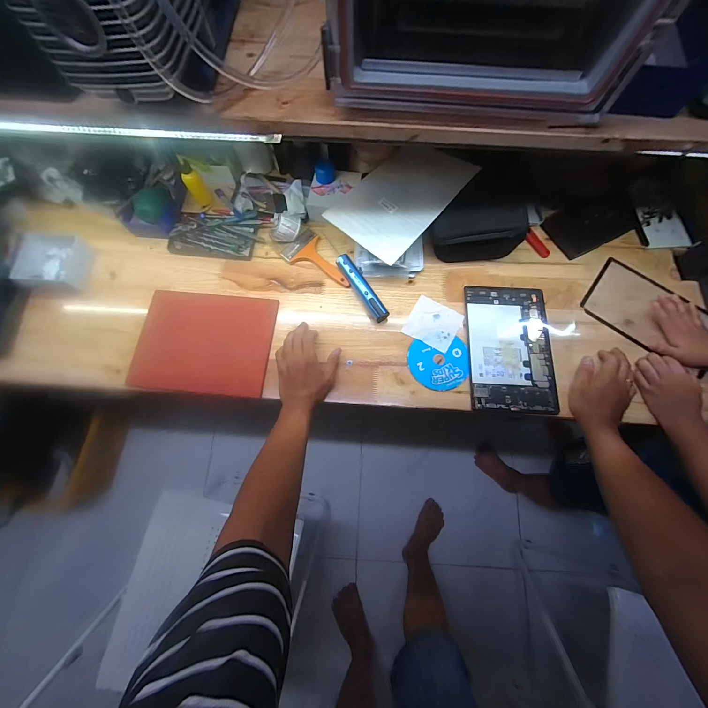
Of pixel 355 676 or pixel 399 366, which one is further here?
pixel 355 676

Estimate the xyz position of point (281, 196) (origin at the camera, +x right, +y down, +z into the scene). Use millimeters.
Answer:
(-155, -336, 635)

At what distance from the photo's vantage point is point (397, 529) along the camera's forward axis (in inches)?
42.75

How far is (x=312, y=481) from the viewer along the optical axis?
3.662 feet

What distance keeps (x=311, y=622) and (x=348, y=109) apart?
1.39m

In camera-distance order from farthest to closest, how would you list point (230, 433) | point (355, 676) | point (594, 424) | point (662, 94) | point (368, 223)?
point (230, 433) → point (355, 676) → point (368, 223) → point (594, 424) → point (662, 94)

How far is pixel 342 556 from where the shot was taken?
1.04m

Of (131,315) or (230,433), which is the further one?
(230,433)

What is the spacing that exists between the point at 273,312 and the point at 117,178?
0.42m

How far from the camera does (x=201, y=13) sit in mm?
307

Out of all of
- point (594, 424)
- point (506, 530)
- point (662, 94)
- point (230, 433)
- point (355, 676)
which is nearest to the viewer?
point (662, 94)

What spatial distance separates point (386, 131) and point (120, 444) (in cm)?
137.9

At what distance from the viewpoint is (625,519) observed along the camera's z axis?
13.58 inches

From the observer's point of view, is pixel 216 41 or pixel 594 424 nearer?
pixel 216 41

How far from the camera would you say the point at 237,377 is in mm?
549

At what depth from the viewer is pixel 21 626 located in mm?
1012

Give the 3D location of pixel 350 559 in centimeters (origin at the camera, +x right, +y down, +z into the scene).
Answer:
(-1.1, 71.9, 104.3)

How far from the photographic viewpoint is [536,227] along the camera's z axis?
0.63m

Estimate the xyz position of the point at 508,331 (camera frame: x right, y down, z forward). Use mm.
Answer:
(293, -43, 565)

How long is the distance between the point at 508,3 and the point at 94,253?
76.6cm

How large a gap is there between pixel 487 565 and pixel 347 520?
48.5 centimetres

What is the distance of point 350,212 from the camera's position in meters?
0.57

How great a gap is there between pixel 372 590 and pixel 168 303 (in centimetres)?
102.9
